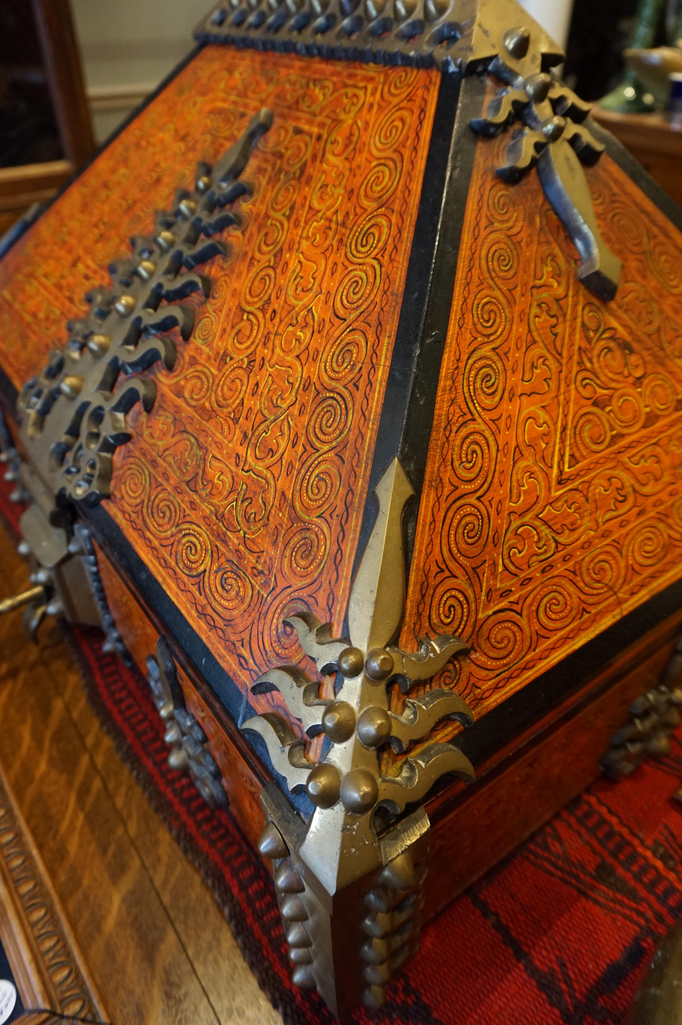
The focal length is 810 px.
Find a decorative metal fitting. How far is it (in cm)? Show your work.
Location: (356, 763)
Endpoints: (336, 1004), (393, 463)
Size in the image = √((393 − 336)² + (1004 − 463)²) = 544 px
Actual size ≈ 18.0 cm
Distance = focal length × actual size / size in the image = 810 × 18.0 / 544 = 26.8 cm
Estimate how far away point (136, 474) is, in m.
0.39
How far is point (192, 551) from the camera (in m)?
0.34
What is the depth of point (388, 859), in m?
0.26
